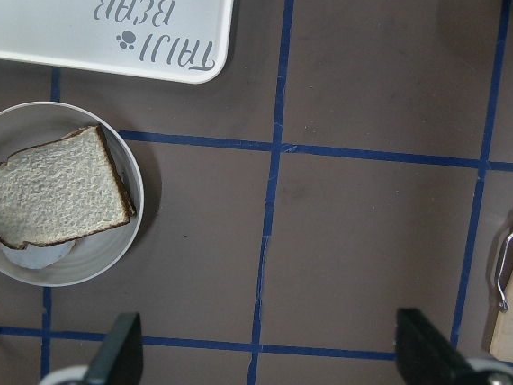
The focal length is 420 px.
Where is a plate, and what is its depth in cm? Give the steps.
Position in the image: (28, 124)
Opposite edges: (43, 102), (58, 285)
Span in pixels = sqrt((58 - 43)^2 + (285 - 102)^2) = 184 px
True span: about 19.7 cm
Distance = focal length * true span / span in pixels = 420 * 19.7 / 184 = 45.0 cm
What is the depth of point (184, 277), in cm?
48.4
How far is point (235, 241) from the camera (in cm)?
48.0
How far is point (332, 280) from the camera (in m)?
0.49
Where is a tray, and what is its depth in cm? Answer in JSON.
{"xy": [146, 15], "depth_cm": 44.5}
